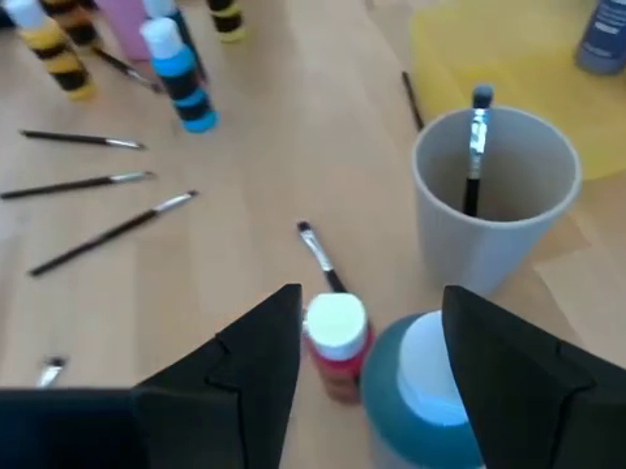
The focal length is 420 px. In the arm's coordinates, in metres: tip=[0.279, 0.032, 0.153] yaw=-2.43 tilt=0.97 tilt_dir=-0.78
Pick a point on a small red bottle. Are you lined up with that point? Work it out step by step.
Small red bottle: pixel (338, 341)
Spot straight below the gripper: (386, 427)
Offset right in the image ≈ -0.018 m
Offset up in the image ≈ 0.016 m
Image right, in the arm's axes = (cos(yaw), sin(yaw)) = (cos(-2.43), sin(-2.43)) = (-0.757, -0.653)
Image up, in the arm's axes = (-sin(yaw), cos(yaw)) = (0.653, -0.757)
Move = offset right × image right + offset up × image up = -0.018 × (-0.757, -0.653) + 0.016 × (0.653, -0.757) = (0.024, 0.000) m
Goal = tip + move = (0.279, 0.032) + (0.024, 0.000) = (0.303, 0.032) m
Length of the move = √(0.024² + 0.000²) = 0.024 m
Lined up (within 0.02 m)? 0.024 ≥ 0.02, so no
